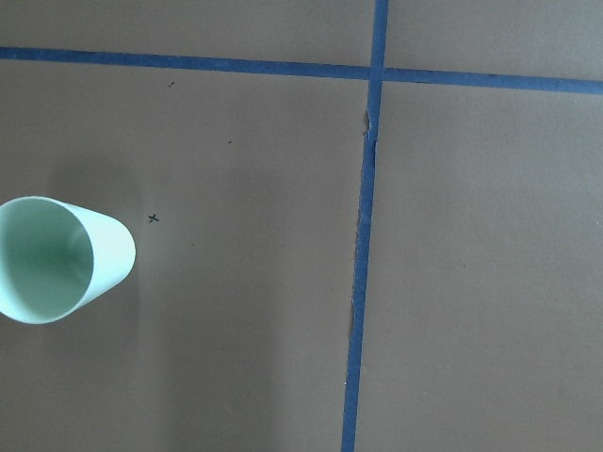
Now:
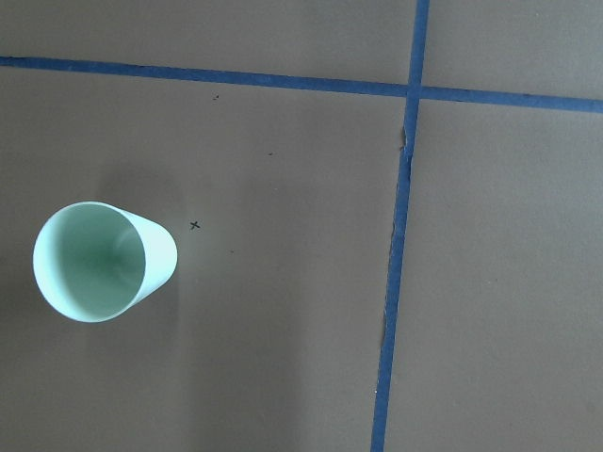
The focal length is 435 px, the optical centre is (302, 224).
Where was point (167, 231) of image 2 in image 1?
[123, 225]
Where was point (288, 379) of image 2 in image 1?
[256, 375]
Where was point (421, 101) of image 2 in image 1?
[384, 83]
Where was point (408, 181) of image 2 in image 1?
[373, 166]
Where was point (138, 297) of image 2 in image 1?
[89, 295]
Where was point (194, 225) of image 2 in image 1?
[152, 218]
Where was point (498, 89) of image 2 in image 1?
[463, 70]
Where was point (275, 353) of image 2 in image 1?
[241, 348]
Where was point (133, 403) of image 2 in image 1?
[95, 405]
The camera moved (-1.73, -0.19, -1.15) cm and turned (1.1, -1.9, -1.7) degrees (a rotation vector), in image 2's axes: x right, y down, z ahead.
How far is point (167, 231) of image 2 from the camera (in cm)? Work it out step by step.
Match in image 1: (123, 225)
Lens distortion: small
Corrected for the turn = (123, 225) rotated by (-1.1, 1.9, 1.7) degrees = (140, 228)
Disparity in x = 140 - 167 = -27 px
Pixels from centre = 140 - 302 = -162 px
Depth = (focal length * move right - pixels from centre * move ahead) / disparity = (435 * (-1.73) - (-162) * (-1.15)) / (-27) = (-752.55 - 186.3) / (-27) = -938.85 / (-27) = 34.8 cm
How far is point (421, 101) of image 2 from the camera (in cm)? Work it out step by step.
Match in image 1: (384, 83)
Lens distortion: small
Corrected for the turn = (384, 83) rotated by (-1.1, 1.9, 1.7) degrees = (403, 94)
Disparity in x = 403 - 421 = -18 px
Pixels from centre = 403 - 302 = 101 px
Depth = (focal length * move right - pixels from centre * move ahead) / disparity = (435 * (-1.73) - 101 * (-1.15)) / (-18) = (-752.55 - (-116.15)) / (-18) = -636.4 / (-18) = 35.4 cm
